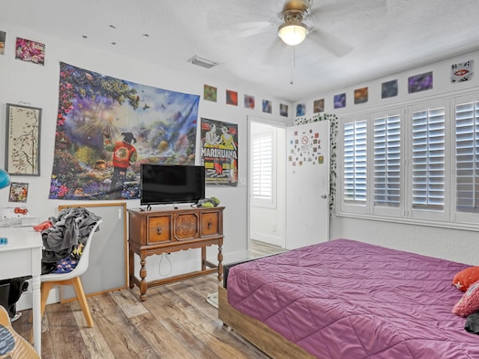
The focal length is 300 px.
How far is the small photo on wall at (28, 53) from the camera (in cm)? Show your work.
Opposite edges: (15, 48), (45, 54)
Real span ≈ 28.2 cm
Span in pixels = √((45 − 15)² + (54 − 48)²) = 31 px
Distance = focal length × real span / span in pixels = 300 × 28.2 / 31 = 272.9 cm
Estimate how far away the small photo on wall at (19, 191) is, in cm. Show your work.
Opposite edges: (18, 182), (18, 202)
Real span ≈ 18.5 cm
Span in pixels = 202 − 182 = 20 px
Distance = focal length × real span / span in pixels = 300 × 18.5 / 20 = 277.5 cm
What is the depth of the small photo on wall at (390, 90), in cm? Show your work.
Opposite edges: (389, 80), (389, 97)
Real span ≈ 22.0 cm
Span in pixels = 97 − 80 = 17 px
Distance = focal length × real span / span in pixels = 300 × 22.0 / 17 = 388.2 cm
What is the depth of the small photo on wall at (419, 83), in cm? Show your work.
Opposite edges: (407, 85), (433, 80)
Real span ≈ 30.8 cm
Span in pixels = √((433 − 407)² + (85 − 80)²) = 26 px
Distance = focal length × real span / span in pixels = 300 × 30.8 / 26 = 355.4 cm
